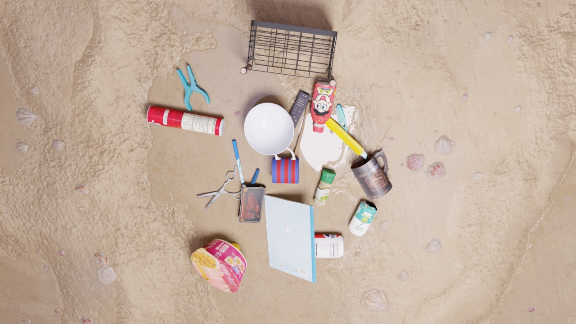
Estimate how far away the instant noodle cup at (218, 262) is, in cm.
127.3
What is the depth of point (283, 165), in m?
1.157
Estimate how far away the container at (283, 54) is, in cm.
105.5
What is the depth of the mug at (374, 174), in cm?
119.6
